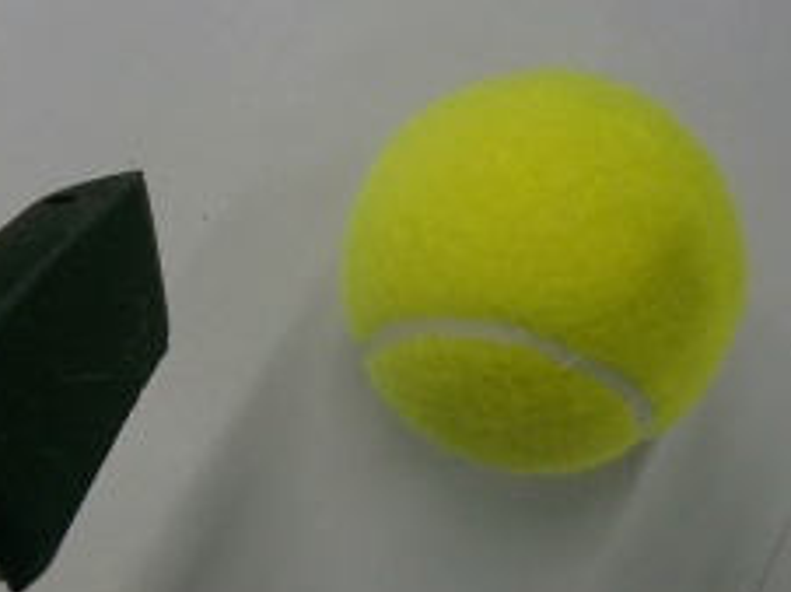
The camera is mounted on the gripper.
1. What width must the gripper clear to close on the ball?
A) 5.8 cm B) 3.4 cm
A) 5.8 cm
2. What's the camera's distance to the ball?
A) 6.8 cm B) 4.7 cm C) 9.8 cm D) 3.3 cm
C) 9.8 cm
